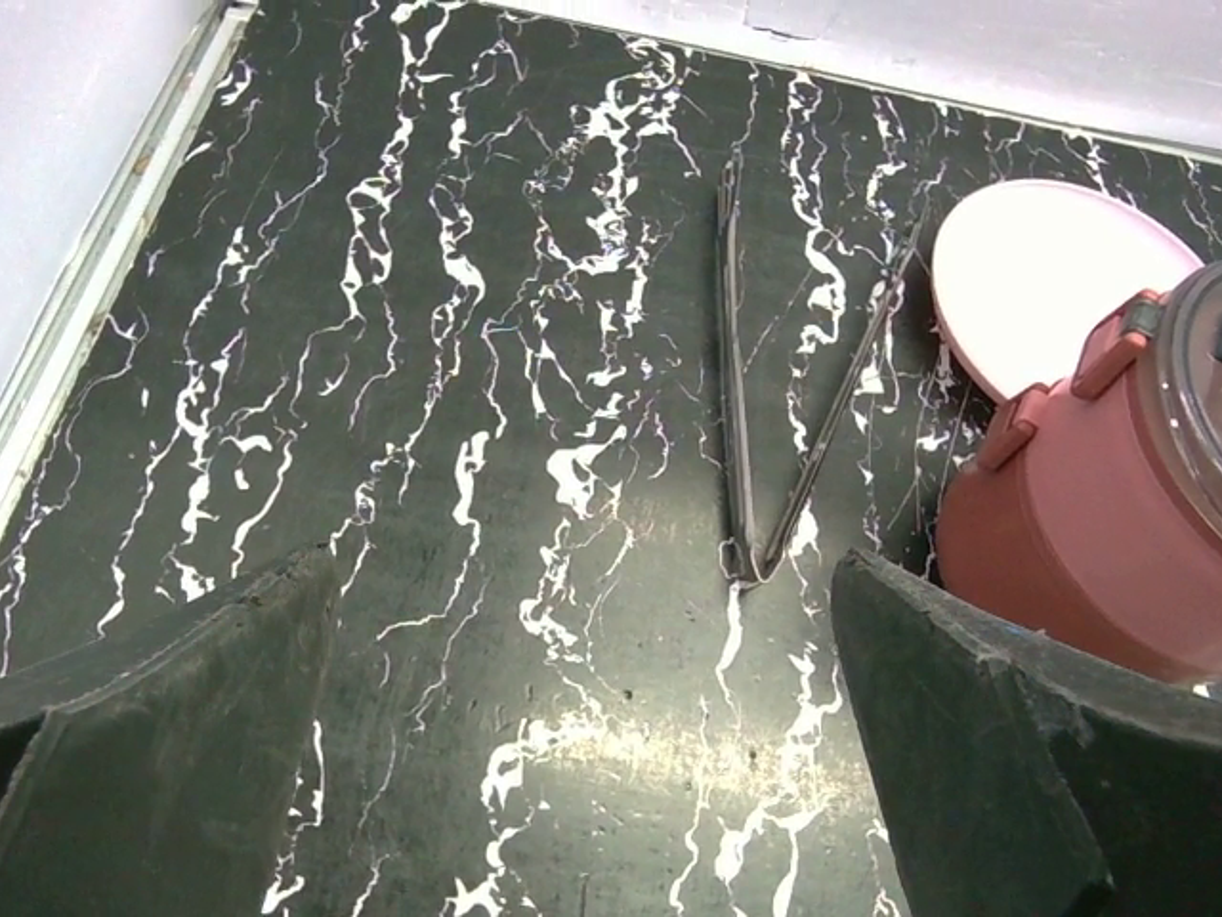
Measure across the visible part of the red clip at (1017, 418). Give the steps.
Physical size ≈ 4.3 cm
Endpoints: (992, 470), (1034, 385)
Size in the image = sqrt((1034 - 992)^2 + (470 - 385)^2) = 95 px
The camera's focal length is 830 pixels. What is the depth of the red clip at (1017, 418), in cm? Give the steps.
Distance from the camera = focal length * physical size / size in the image = 830 * 4.3 / 95 = 37.6 cm
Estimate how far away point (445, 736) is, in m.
0.369
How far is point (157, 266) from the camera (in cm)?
45.1
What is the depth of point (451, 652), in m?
0.384
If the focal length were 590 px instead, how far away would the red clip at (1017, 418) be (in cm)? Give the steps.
Distance from the camera = focal length * physical size / size in the image = 590 * 4.3 / 95 = 26.7 cm
